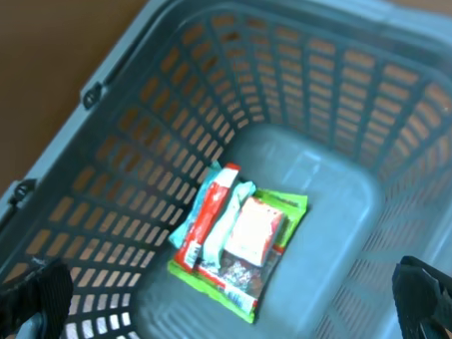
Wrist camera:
Q: how far are the fingertips from the red packet near (x=217, y=195) (mm)?
Answer:
332
